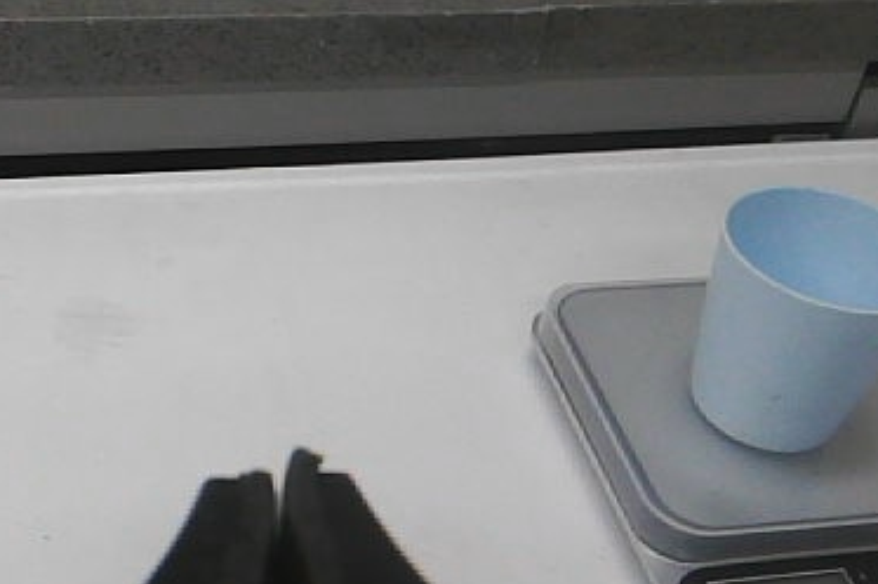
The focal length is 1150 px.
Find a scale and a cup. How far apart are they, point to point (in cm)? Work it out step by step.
Scale: at (841, 578), depth ≈ 42.7 cm
Cup: at (862, 288), depth ≈ 44.1 cm
Gap in the image plane ≈ 10.7 cm
Depth gap = 44.1 - 42.7 = 1.4 cm
Total distance = sqrt(gap in the image plane^2 + depth gap^2) = sqrt(10.7^2 + 1.4^2) = 10.8 cm
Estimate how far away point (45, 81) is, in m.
0.60
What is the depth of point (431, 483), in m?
0.48
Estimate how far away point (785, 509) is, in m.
0.43
